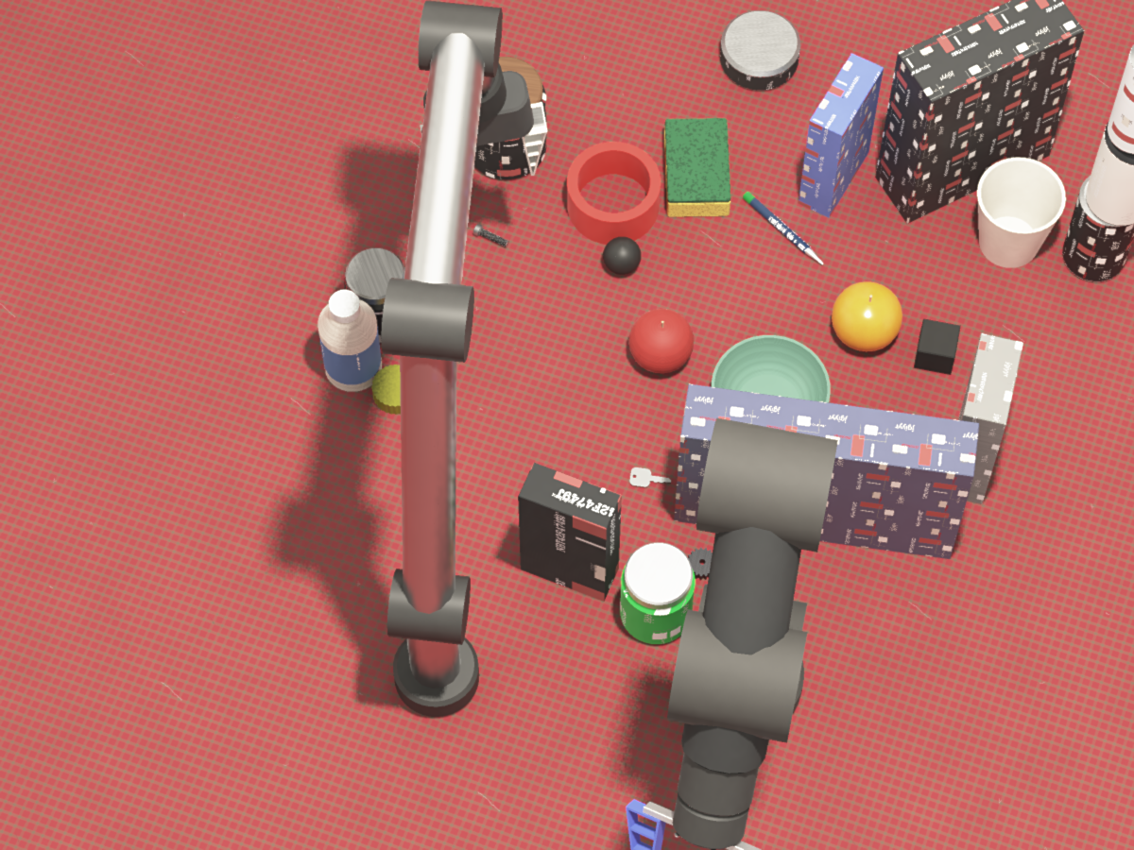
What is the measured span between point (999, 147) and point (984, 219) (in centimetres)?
9.2

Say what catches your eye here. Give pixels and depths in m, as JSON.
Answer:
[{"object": "cube", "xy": [936, 347], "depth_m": 2.953}, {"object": "gear", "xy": [697, 561], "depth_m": 2.880}]

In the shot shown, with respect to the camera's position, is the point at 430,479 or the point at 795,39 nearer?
the point at 430,479

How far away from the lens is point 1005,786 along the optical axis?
9.144ft

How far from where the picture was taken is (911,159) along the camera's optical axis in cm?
296.7

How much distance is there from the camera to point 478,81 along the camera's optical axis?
2571 mm

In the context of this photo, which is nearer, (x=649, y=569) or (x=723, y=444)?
(x=723, y=444)

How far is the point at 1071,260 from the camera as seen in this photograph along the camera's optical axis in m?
3.017

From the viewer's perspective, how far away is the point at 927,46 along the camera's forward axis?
2.878 meters

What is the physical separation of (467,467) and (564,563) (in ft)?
0.568

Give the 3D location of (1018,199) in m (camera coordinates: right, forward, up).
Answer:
(0.468, 3.036, 0.234)

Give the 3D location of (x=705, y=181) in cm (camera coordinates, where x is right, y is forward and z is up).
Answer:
(14.4, 304.4, 25.3)

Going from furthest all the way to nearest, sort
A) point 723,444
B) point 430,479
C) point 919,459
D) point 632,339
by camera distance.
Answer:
point 632,339
point 919,459
point 430,479
point 723,444

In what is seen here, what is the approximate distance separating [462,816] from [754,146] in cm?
80.0

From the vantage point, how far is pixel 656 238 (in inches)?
120.23

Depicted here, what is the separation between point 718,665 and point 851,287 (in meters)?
0.759

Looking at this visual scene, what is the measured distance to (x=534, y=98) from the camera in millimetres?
2992

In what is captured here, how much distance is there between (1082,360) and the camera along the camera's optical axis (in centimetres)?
299.0
